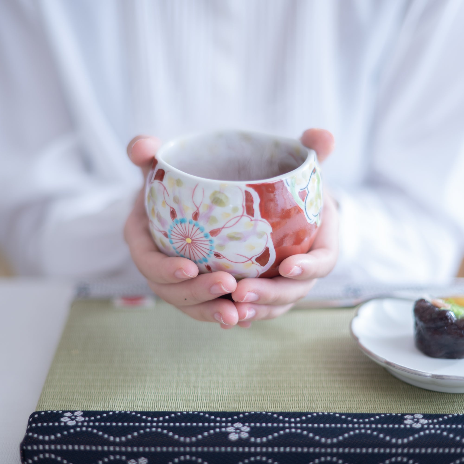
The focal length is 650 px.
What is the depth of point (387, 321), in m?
0.44
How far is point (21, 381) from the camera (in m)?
0.43
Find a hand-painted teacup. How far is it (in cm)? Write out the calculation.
Location: (234, 201)
Endpoints: (145, 198), (321, 204)
Span in the image = √((321 − 145)² + (204 − 198)²) = 176 px
Physical span ≈ 10.5 cm
Depth = focal length × physical span ÷ span in the image = 650 × 10.5 ÷ 176 = 38.8 cm
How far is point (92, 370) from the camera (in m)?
0.42
